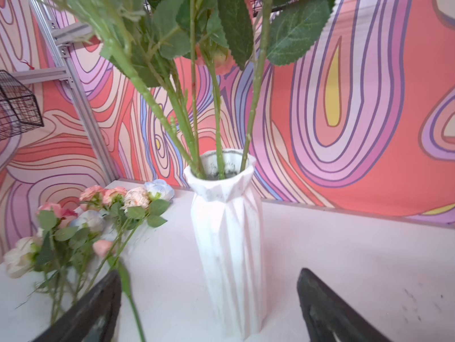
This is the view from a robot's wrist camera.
[request] If a second camera were placed far out along the first camera's view direction, facing back at it, which object would it see as closer, the white vase near <225, 209> or the stem near <265, 13>?
[reply] the white vase
[request] Is the claim 'the stem near <265, 13> is nearer the camera than the white vase near <225, 209>' false?
[reply] no
